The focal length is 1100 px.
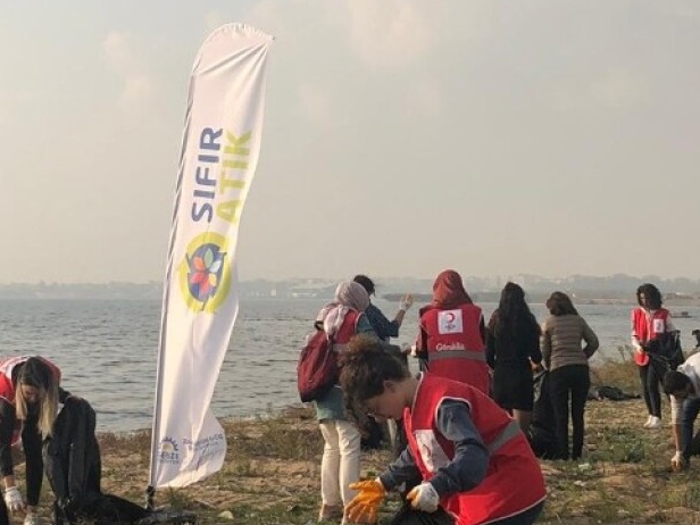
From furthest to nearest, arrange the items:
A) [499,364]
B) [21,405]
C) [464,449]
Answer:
1. [499,364]
2. [21,405]
3. [464,449]

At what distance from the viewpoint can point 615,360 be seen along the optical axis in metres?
30.0

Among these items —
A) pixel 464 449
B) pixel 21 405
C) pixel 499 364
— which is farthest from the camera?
pixel 499 364

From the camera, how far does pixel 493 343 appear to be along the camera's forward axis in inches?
422

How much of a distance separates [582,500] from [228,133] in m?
4.29

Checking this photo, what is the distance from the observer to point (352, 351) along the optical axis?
435cm

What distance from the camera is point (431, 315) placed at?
351 inches

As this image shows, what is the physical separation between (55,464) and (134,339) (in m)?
48.1

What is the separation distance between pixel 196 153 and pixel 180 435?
87.7 inches

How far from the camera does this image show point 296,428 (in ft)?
50.8

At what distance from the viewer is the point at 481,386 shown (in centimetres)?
911

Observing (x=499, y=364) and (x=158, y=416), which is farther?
(x=499, y=364)

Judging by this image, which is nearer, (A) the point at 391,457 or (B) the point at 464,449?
(B) the point at 464,449

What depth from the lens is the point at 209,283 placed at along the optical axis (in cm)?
867

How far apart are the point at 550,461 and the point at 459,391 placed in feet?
24.8

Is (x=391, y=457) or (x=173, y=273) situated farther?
(x=391, y=457)

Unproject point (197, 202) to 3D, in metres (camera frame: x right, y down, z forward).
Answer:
(-1.22, -0.48, 8.77)

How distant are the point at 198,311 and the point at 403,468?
442 centimetres

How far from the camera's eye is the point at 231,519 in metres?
8.81

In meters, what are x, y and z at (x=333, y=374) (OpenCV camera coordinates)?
(-0.12, 0.81, 8.09)

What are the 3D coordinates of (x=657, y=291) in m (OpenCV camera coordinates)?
(3.63, 0.34, 13.02)

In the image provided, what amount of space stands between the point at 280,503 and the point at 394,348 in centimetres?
478

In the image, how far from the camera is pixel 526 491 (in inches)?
175
